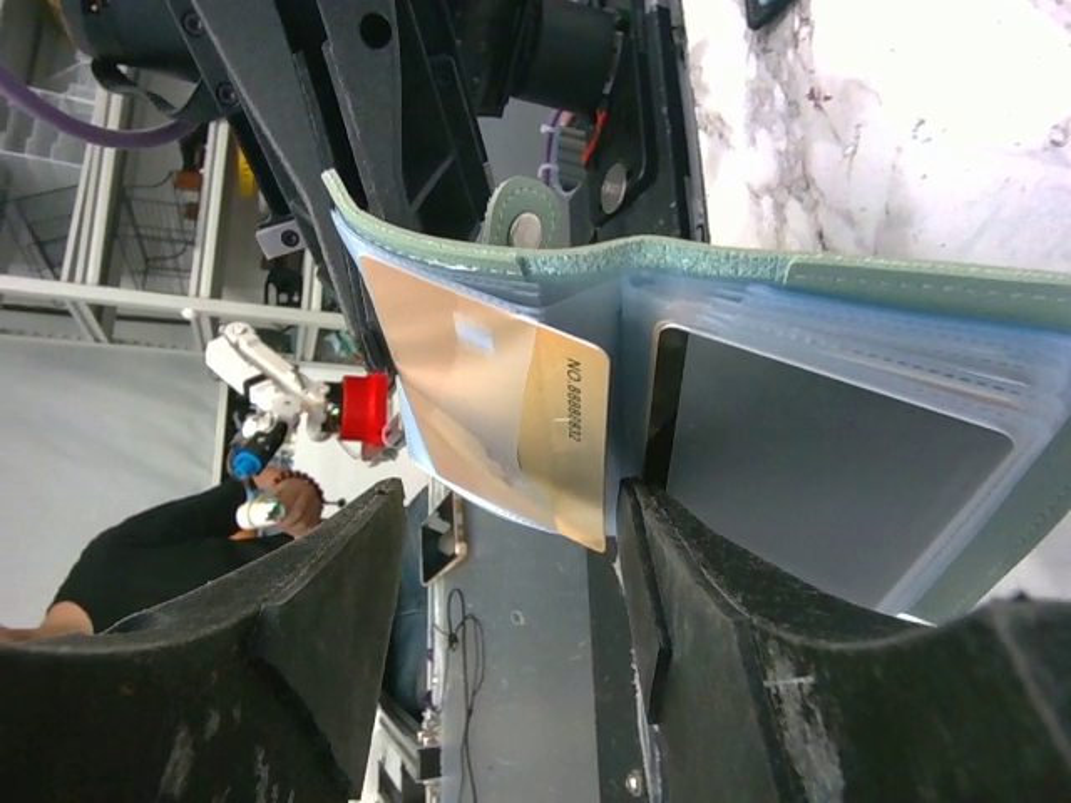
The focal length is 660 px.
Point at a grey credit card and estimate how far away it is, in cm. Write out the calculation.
Pixel: (834, 477)
Opposite edges: (649, 427), (945, 523)
Span in the image = sqrt((945 - 649)**2 + (523 - 427)**2) = 311 px
Physical span ~ 5.6 cm
Distance = focal length * physical span / span in the image = 660 * 5.6 / 311 = 11.9 cm
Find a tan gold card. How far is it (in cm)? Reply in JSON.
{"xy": [507, 393], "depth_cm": 13.2}
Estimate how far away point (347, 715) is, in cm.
10.6
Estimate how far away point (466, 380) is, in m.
0.136
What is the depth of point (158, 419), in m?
2.437
